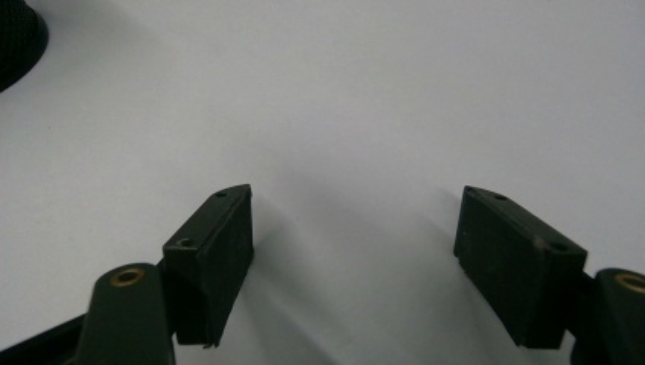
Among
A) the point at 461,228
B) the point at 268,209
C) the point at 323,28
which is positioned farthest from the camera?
the point at 323,28

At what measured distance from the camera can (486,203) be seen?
0.078m

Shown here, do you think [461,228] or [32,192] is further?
[32,192]

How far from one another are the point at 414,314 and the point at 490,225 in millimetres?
36

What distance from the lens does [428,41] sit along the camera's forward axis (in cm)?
15.6

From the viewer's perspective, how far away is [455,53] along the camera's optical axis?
151 millimetres

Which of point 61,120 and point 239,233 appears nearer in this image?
point 239,233

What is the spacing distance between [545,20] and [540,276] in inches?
6.27

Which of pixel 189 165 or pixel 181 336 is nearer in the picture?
pixel 181 336

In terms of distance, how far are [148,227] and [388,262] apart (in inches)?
3.11

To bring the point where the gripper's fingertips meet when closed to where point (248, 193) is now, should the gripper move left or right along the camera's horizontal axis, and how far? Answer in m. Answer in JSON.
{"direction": "left", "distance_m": 0.028}

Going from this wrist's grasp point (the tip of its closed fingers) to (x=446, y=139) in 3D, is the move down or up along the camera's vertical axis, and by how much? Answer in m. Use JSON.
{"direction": "up", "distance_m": 0.023}

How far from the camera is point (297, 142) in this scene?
0.414ft

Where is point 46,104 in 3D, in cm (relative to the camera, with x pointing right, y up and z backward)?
(-11.6, 3.3, -13.8)

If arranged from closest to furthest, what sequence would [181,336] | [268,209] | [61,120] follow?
1. [181,336]
2. [268,209]
3. [61,120]

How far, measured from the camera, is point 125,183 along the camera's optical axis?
11.8 centimetres

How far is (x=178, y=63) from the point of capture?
150 mm

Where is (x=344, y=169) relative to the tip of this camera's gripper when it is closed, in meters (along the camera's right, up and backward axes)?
(-0.001, 0.011, -0.007)

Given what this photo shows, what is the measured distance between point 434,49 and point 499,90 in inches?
1.39

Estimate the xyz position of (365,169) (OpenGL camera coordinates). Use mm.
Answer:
(16, 5, -120)

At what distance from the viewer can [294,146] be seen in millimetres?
125

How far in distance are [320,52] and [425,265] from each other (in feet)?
0.344

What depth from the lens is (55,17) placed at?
0.553 feet

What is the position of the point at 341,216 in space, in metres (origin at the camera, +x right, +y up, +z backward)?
(0.007, -0.011, -0.110)

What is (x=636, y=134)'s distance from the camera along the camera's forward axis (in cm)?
12.7

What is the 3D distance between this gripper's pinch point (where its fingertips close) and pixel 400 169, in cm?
2.4

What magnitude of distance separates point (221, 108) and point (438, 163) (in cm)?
8.8
